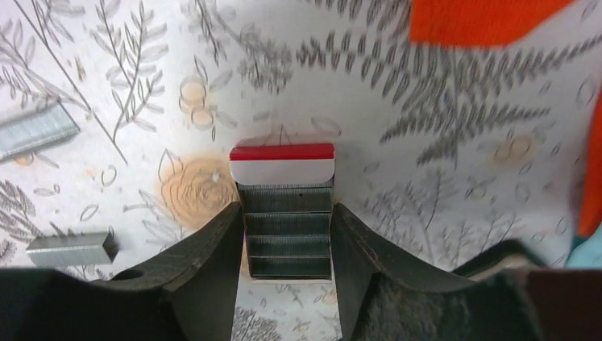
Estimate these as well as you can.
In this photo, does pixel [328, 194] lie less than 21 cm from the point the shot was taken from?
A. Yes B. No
A.
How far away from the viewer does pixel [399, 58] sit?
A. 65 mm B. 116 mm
B.
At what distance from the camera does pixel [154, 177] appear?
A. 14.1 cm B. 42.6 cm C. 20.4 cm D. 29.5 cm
A.
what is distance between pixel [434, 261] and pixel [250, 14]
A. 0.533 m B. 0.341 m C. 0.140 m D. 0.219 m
C.
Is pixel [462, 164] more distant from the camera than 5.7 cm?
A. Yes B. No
A.
